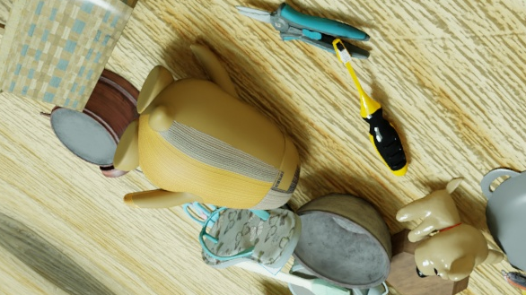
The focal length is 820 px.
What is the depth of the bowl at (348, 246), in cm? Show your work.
Edge pixels: (294, 250), (391, 249)
True size ~ 12.4 cm
Size in the image = sqrt((391 - 294)**2 + (250 - 249)**2) = 97 px
Depth = focal length * true size / size in the image = 820 * 12.4 / 97 = 104.8 cm
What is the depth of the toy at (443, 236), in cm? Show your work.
Edge pixels: (422, 197), (466, 278)
True size ~ 10.7 cm
Size in the image = sqrt((466 - 422)**2 + (278 - 197)**2) = 92 px
Depth = focal length * true size / size in the image = 820 * 10.7 / 92 = 95.4 cm
